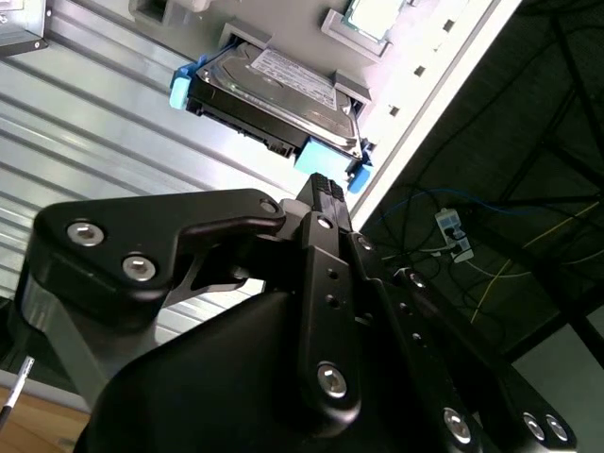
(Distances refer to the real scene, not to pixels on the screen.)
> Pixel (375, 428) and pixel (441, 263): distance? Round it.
about 148cm
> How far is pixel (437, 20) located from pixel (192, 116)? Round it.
about 23cm
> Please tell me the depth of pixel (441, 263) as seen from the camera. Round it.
about 145cm
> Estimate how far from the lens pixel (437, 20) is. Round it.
about 30cm
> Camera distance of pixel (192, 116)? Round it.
about 36cm
